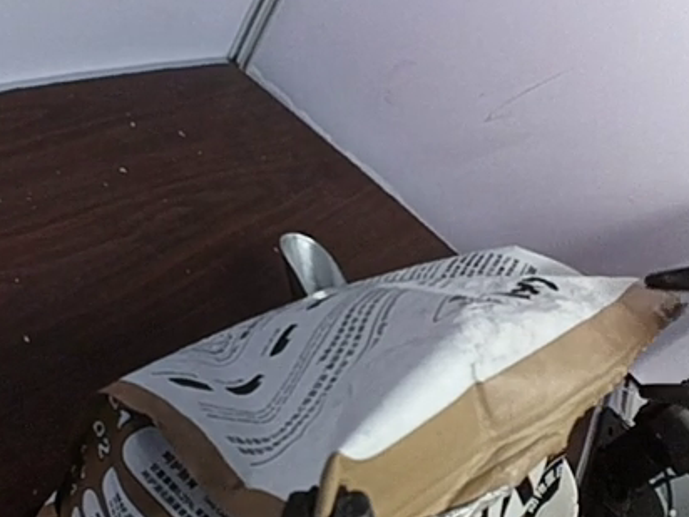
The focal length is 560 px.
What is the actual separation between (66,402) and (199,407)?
0.754 feet

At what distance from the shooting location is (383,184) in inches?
32.35

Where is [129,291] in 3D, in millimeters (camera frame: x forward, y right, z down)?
(424, -170, 28)

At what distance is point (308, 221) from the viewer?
0.62 m

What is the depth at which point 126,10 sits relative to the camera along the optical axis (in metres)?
0.61

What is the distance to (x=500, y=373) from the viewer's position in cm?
14.0

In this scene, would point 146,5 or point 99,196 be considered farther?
point 146,5

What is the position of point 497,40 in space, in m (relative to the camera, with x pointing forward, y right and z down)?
(0.676, 0.201, -0.280)

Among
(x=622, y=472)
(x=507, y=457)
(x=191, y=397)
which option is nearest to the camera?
(x=507, y=457)

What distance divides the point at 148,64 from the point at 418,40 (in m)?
0.38

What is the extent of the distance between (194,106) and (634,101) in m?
0.55

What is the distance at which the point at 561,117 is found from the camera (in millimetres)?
670

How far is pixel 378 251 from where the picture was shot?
2.111 feet

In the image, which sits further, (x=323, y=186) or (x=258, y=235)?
(x=323, y=186)

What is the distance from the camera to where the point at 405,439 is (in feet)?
0.39

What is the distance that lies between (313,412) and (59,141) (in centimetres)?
47.9

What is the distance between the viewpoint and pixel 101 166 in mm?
508

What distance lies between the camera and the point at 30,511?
0.27 meters

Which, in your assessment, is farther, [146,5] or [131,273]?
[146,5]

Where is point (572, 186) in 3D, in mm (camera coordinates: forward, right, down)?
(690, 298, -91)

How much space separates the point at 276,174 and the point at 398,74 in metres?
0.25

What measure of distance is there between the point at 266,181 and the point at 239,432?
50.9 cm

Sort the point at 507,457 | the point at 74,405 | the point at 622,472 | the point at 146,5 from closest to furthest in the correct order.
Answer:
the point at 507,457 → the point at 74,405 → the point at 622,472 → the point at 146,5
